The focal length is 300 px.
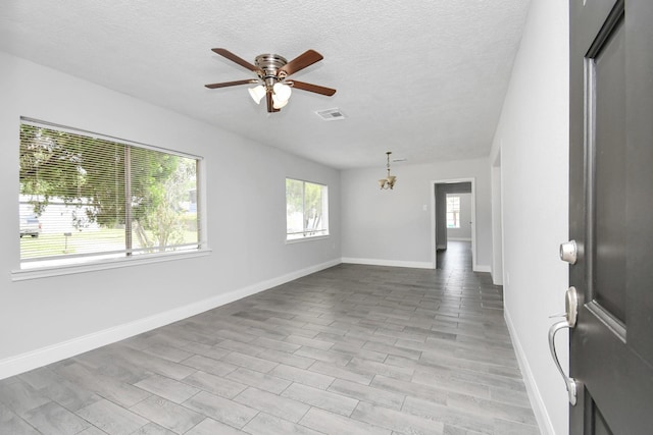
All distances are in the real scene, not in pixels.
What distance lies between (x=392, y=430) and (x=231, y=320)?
239cm

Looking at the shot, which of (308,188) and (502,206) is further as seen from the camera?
(308,188)

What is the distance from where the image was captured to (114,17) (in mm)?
1986

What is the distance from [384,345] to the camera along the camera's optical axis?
2.88 metres

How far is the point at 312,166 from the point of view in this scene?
6.74 meters

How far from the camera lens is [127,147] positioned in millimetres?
3287

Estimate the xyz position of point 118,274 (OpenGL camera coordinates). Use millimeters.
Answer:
(-2118, -583, -3109)

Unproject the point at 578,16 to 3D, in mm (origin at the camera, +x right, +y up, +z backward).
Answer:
(609, 487, -738)

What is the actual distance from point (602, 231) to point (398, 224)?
22.6ft

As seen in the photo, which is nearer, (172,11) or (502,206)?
(172,11)

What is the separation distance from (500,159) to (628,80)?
12.4ft

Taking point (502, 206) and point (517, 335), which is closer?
point (517, 335)

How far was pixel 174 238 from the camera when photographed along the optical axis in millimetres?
3779

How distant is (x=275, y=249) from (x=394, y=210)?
132 inches

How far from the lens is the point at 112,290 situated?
3053 millimetres

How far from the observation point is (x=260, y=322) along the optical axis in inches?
139

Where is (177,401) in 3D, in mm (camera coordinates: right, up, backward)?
(-1001, -1236, -2041)

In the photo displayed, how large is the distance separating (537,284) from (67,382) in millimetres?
3330

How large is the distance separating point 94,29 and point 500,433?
143 inches

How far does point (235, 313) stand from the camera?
3883mm

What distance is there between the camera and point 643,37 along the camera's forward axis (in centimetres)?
45

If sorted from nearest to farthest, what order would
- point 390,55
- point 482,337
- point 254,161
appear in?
point 390,55
point 482,337
point 254,161

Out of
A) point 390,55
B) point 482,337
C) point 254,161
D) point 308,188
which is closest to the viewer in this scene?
point 390,55
